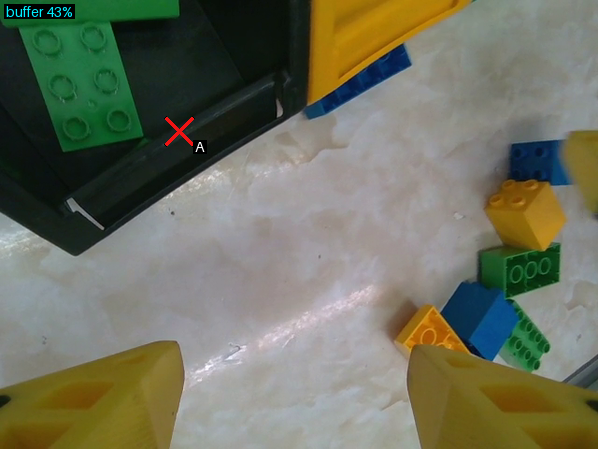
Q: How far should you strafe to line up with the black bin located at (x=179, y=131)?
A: 4.5 cm to the left
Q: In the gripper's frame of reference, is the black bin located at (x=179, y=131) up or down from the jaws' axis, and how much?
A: 4.3 cm up
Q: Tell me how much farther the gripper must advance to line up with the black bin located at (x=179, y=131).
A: Roughly 7.2 cm
